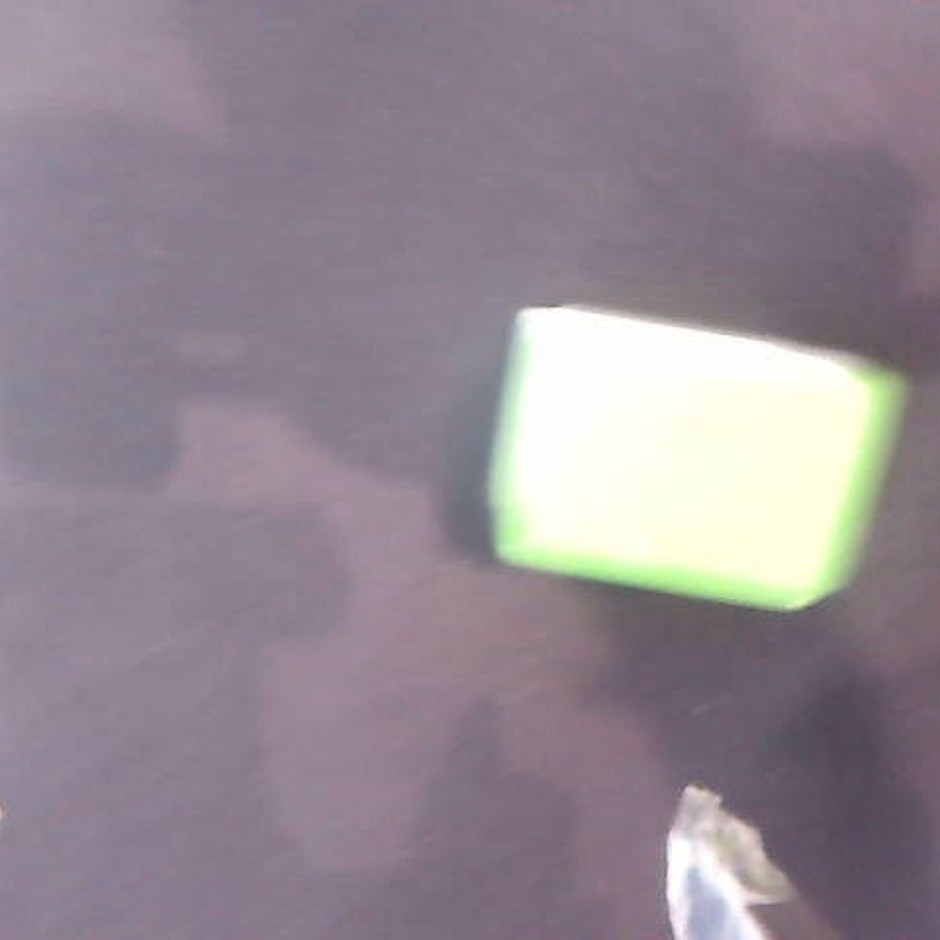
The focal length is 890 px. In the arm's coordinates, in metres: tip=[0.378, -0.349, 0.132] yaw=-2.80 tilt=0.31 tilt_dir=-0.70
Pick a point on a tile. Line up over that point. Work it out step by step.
Tile: at (684, 457)
Going straight down, the gripper lands at: (427, 564)
Error right in the picture ≈ 0.041 m
Error up in the picture ≈ 0.033 m
Picture right, in the arm's axes = (cos(yaw), sin(yaw)) = (cos(-2.80), sin(-2.80)) = (-0.942, -0.335)
Picture up, in the arm's axes = (-sin(yaw), cos(yaw)) = (0.335, -0.942)
Move = error right × picture right + error up × picture up = 0.041 × (-0.942, -0.335) + 0.033 × (0.335, -0.942) = (-0.028, -0.045) m
Target = tip + move = (0.378, -0.349) + (-0.028, -0.045) = (0.350, -0.394) m
Distance to move = √((-0.028)² + (-0.045)²) = 0.053 m
Lined up before the move (within 0.02 m)? 0.053 ≥ 0.02, so no
